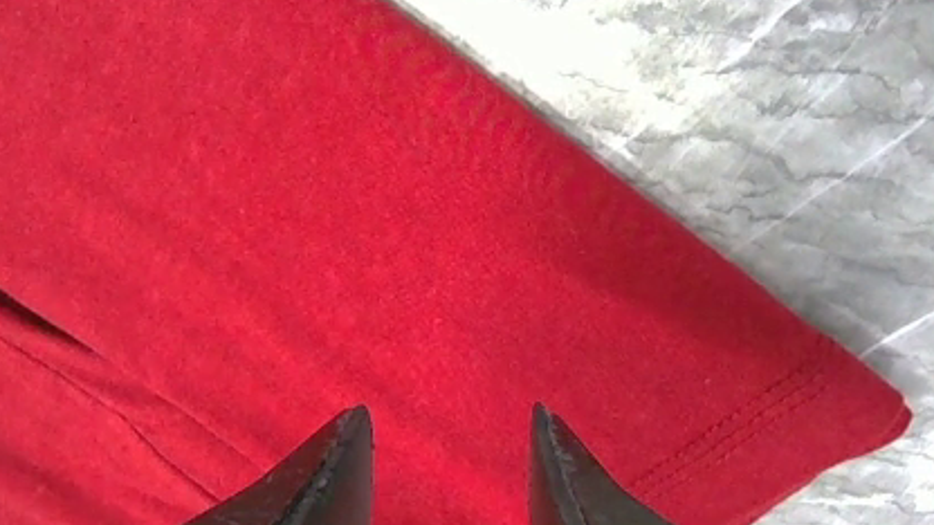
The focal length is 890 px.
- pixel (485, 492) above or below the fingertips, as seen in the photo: below
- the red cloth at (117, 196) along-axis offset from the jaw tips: 72 millimeters
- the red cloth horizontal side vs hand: left
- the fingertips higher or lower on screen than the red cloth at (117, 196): lower
